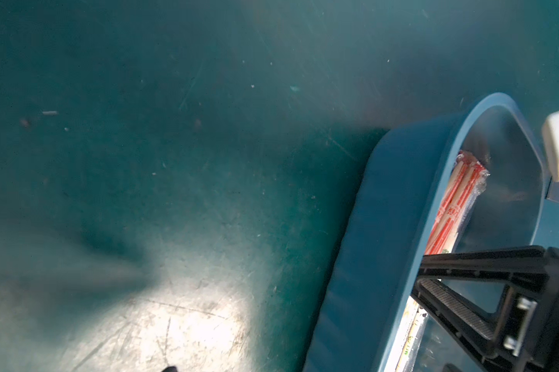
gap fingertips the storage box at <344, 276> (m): 0.068
